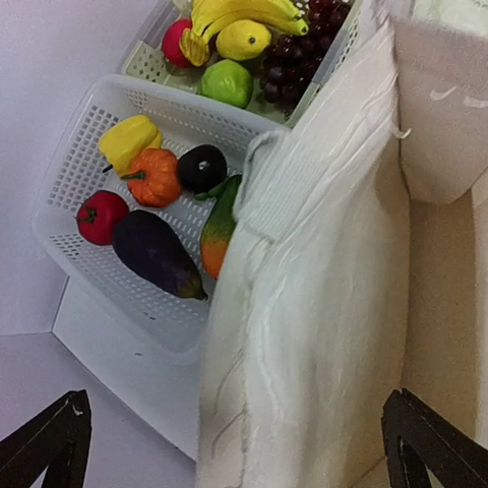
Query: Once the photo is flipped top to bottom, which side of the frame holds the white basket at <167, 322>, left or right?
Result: left
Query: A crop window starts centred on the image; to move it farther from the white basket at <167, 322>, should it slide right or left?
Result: right
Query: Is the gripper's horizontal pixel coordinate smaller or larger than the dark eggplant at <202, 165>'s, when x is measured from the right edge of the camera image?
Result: smaller
